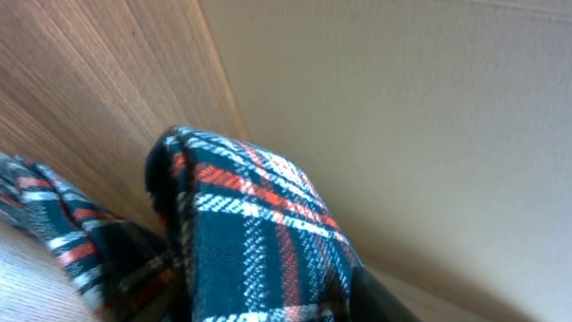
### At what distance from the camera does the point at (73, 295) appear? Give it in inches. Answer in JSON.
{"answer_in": 13.4}

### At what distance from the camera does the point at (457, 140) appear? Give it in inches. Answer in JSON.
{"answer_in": 16.3}

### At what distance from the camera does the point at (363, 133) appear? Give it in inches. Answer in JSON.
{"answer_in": 18.9}

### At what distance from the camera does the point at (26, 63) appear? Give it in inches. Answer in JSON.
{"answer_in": 9.8}

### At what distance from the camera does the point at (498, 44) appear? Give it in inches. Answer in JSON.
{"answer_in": 11.8}

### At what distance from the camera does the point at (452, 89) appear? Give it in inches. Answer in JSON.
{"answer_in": 14.1}

